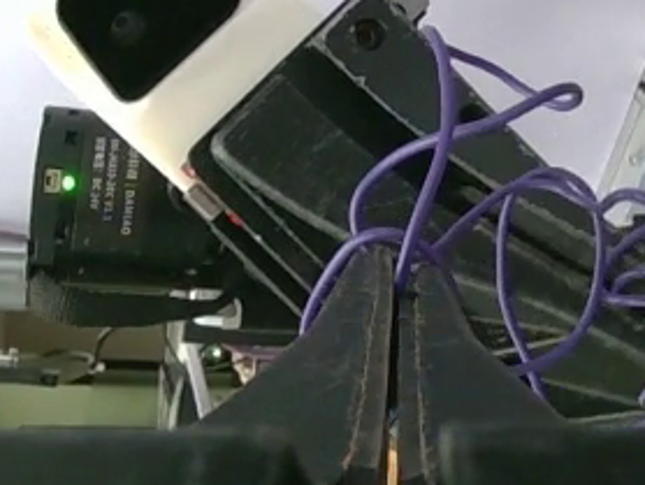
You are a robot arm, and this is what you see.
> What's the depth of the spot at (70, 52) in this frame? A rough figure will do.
21cm
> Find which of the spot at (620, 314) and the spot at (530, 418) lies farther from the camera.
The spot at (620, 314)
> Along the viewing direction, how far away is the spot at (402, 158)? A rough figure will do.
20cm
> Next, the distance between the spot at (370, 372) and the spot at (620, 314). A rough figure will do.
10cm
